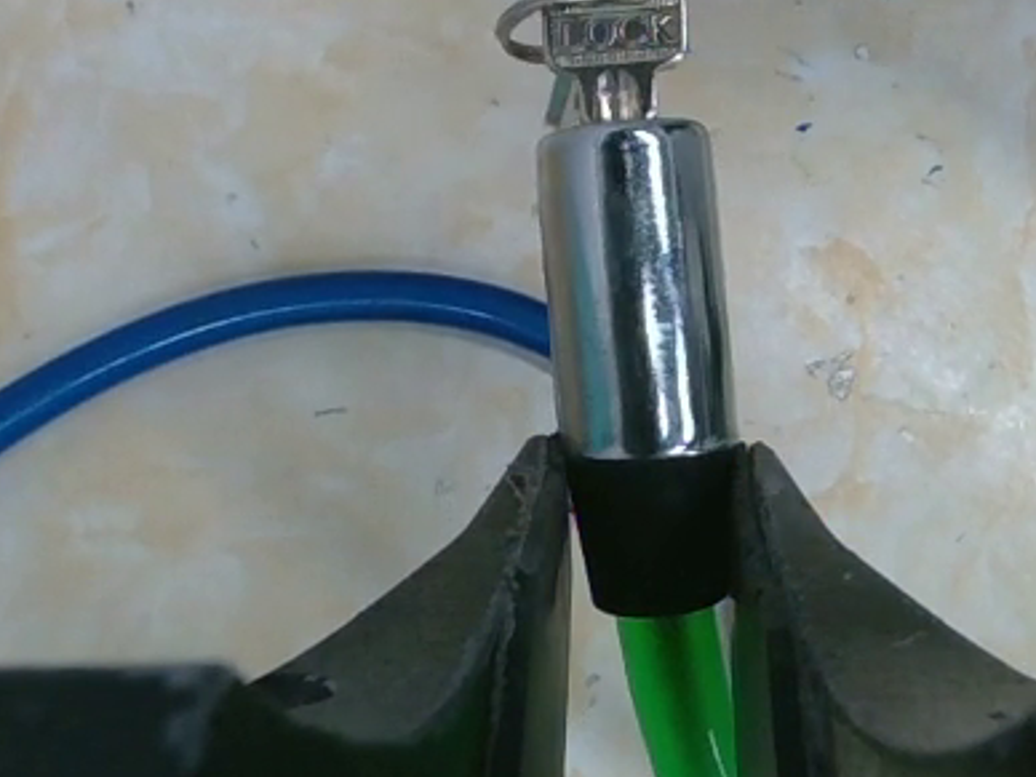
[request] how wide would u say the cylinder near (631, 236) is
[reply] Roughly 2 centimeters.
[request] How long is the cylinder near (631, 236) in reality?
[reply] Roughly 4 centimeters.
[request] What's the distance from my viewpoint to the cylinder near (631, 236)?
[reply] Roughly 13 centimeters.
